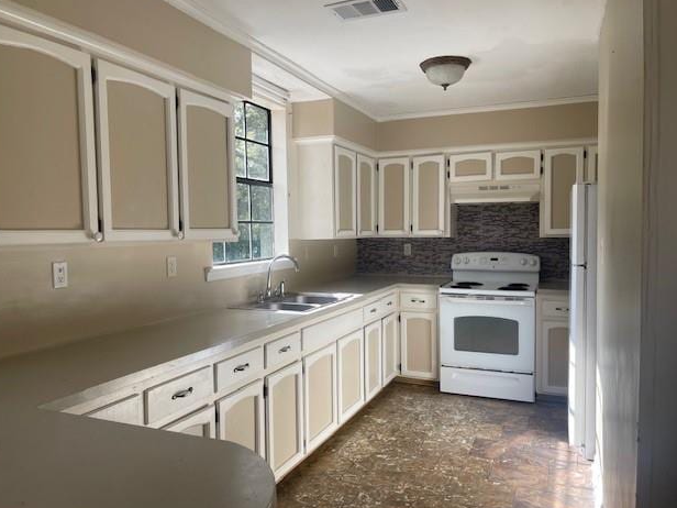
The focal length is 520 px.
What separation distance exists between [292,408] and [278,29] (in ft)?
6.56

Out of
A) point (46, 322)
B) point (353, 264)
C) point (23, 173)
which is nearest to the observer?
point (23, 173)

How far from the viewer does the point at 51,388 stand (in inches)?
59.5

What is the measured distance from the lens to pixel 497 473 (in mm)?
2919

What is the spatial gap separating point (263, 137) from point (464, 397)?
2576 millimetres

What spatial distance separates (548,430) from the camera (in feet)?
11.6

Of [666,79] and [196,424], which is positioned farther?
[196,424]

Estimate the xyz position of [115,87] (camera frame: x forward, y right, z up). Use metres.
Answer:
(1.95, -0.84, 0.63)

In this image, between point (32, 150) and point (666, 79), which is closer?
point (666, 79)

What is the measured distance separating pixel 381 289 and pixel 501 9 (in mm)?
2192

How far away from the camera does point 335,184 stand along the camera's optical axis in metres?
3.96

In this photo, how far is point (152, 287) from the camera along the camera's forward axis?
2.53m

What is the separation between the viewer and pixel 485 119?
14.6 feet

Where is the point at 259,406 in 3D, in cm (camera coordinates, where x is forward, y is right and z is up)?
(244, -37, -72)

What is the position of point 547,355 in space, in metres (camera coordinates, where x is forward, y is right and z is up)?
(4.00, 1.61, -0.78)

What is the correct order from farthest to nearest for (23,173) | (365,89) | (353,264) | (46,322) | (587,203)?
(353,264), (365,89), (587,203), (46,322), (23,173)

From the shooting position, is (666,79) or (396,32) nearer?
(666,79)

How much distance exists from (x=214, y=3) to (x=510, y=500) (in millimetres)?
2812

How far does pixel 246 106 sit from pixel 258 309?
147 cm

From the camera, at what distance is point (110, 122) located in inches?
75.6

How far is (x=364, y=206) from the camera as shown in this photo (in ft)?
14.8

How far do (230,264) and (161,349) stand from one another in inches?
50.9

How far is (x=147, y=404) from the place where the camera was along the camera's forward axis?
176 centimetres
